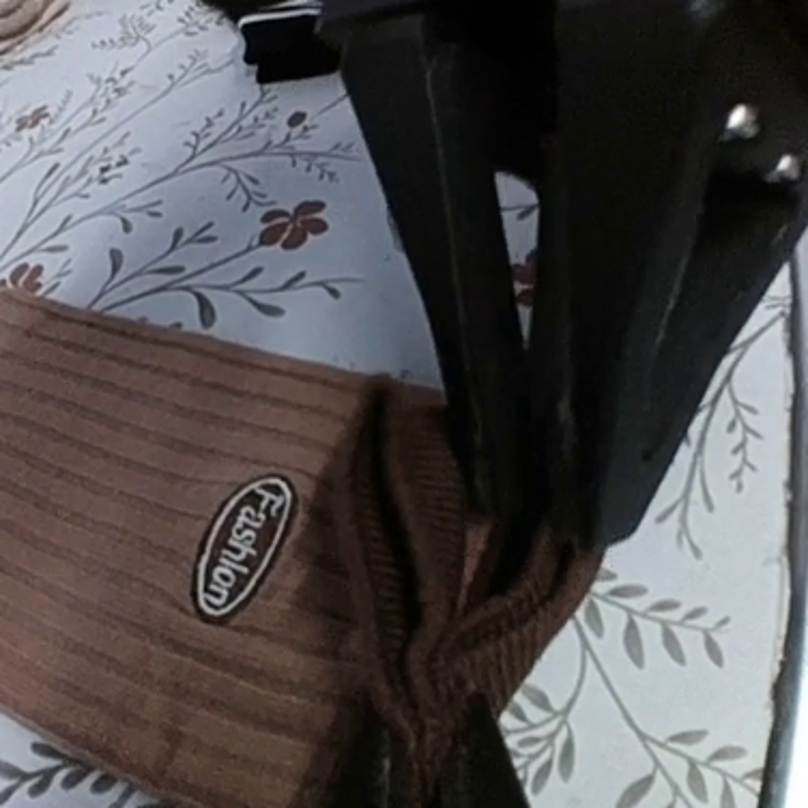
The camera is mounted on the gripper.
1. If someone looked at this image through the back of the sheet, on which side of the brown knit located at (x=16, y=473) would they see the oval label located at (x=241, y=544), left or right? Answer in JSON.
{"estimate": "left"}
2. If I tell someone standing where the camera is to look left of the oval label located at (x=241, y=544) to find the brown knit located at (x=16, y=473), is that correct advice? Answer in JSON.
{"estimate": "yes"}
